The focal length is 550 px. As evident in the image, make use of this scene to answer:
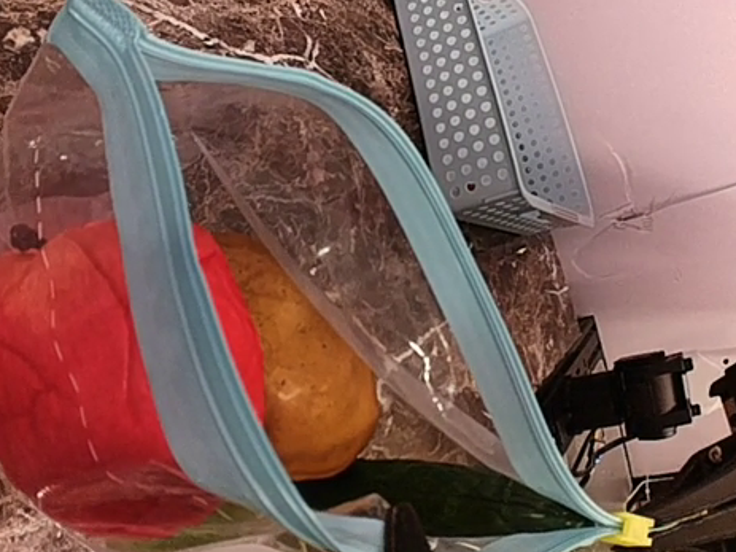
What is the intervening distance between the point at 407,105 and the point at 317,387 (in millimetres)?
371

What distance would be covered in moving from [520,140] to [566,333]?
9.58 inches

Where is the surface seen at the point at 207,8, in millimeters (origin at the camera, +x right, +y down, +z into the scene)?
(-100, -164, 300)

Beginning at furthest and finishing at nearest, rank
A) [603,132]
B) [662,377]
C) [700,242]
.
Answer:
[603,132] > [700,242] > [662,377]

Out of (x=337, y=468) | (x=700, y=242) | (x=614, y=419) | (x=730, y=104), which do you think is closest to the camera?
(x=337, y=468)

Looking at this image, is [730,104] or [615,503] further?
[615,503]

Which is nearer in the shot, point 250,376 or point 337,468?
point 250,376

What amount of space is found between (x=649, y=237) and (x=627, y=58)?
0.25 m

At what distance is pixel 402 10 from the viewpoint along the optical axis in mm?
483

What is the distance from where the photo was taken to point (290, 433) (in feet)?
0.47

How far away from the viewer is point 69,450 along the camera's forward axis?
10.3 cm

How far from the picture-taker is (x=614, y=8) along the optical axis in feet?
2.08

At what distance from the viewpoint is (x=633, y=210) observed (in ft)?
2.25

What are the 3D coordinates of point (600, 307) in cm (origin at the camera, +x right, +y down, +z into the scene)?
(33.5, 4.9, 74.2)

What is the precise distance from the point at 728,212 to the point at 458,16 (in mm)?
456

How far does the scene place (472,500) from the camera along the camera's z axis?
137 millimetres

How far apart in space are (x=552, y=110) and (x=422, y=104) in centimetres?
20.8

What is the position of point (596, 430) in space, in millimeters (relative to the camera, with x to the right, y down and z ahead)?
(273, 188, 598)

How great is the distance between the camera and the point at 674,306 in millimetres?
676

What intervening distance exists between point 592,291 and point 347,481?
67.0 cm

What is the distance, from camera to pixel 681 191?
2.105 feet

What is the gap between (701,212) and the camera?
0.63 meters

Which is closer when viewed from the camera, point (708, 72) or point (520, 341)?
point (520, 341)
